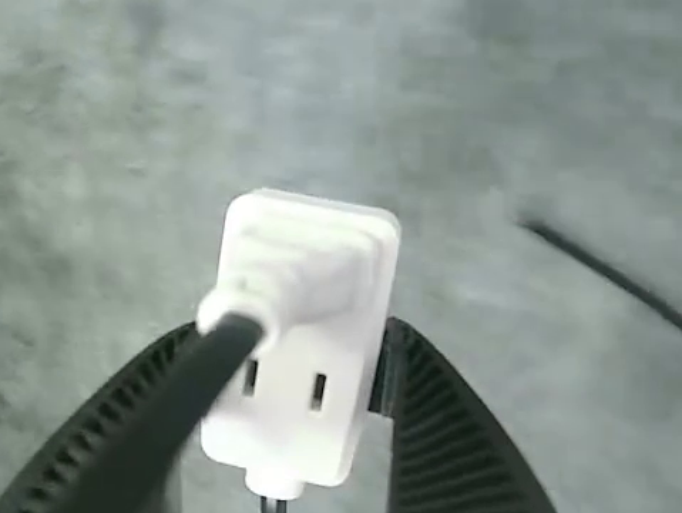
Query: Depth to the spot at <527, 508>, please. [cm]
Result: 8.5 centimeters
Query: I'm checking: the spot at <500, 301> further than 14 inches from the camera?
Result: No
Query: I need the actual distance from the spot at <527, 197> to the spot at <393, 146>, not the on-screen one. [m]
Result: 0.042 meters
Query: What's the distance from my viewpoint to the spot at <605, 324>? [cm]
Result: 19.8 centimeters
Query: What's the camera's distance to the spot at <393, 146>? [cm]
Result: 18.5 centimeters
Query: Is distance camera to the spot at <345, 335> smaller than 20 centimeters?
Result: Yes
